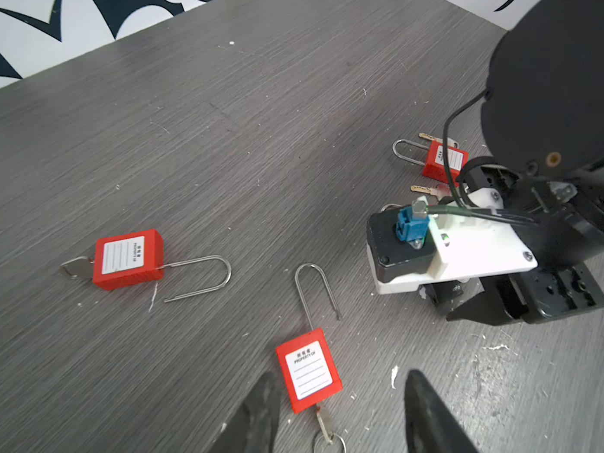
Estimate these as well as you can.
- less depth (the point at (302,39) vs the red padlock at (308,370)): the red padlock at (308,370)
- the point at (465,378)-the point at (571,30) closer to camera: the point at (571,30)
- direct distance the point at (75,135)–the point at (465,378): 46.5 cm
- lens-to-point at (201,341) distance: 25.3 cm
